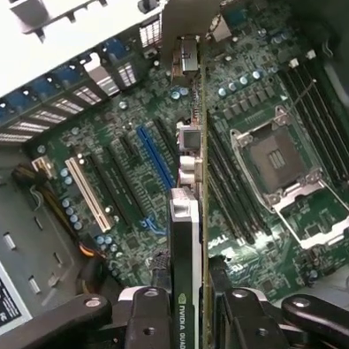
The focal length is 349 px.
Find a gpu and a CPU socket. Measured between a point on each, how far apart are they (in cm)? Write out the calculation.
Gpu: pixel (186, 239), depth ≈ 13.4 cm
CPU socket: pixel (279, 162), depth ≈ 38.2 cm
Gap across the image ≈ 11.9 cm
Depth gap = 38.2 − 13.4 = 24.8 cm
Straight-line distance = √(gap across the image² + depth gap²) = √(11.9² + 24.8²) = 27.5 cm
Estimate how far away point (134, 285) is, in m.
0.383
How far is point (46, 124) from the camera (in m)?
0.342
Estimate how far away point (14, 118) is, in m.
0.270
